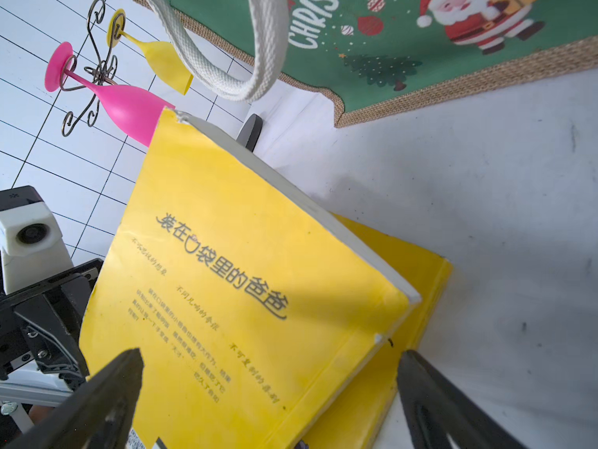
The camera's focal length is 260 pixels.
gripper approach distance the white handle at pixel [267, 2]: 2.9 in.
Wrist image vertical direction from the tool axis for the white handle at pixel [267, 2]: Up.
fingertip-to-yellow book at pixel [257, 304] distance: 1.1 in.
